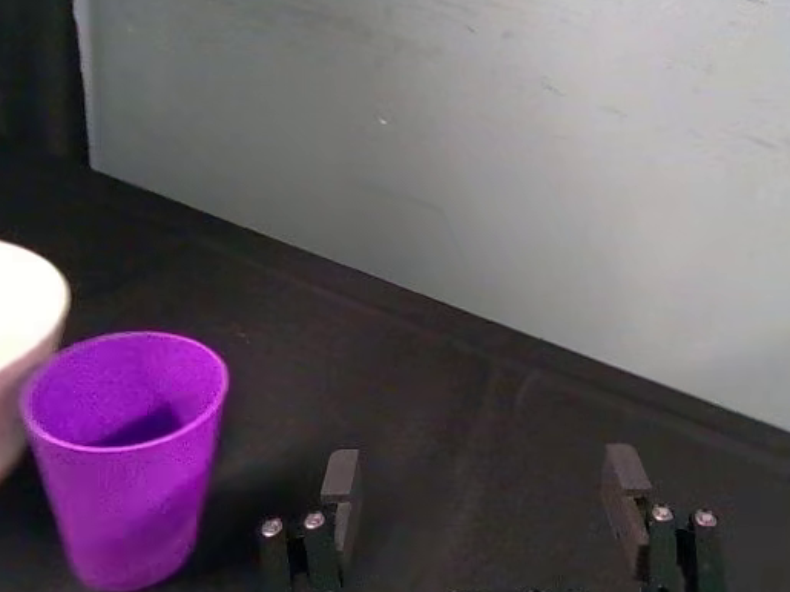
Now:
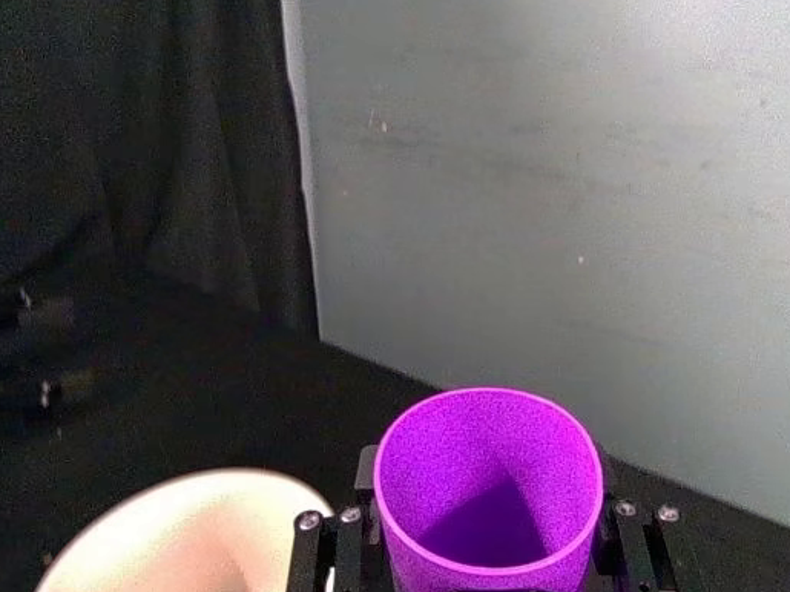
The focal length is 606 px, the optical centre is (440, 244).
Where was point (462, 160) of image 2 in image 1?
[267, 3]
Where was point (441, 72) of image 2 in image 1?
out of view
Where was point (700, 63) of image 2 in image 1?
out of view
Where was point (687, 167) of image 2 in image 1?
[491, 35]
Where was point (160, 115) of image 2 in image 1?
out of view
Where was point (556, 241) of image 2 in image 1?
[359, 102]
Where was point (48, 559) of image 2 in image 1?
out of view
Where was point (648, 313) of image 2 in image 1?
[441, 181]
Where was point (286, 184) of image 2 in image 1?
[52, 6]
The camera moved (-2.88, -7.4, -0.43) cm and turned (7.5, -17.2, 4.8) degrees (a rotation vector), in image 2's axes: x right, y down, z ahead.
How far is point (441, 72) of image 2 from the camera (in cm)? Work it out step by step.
Same point in image 1: out of view, so can't triangulate
Estimated depth ≈ 80.6 cm
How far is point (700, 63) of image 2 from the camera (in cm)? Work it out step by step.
Same point in image 1: out of view, so can't triangulate
Estimated depth ≈ 62.3 cm
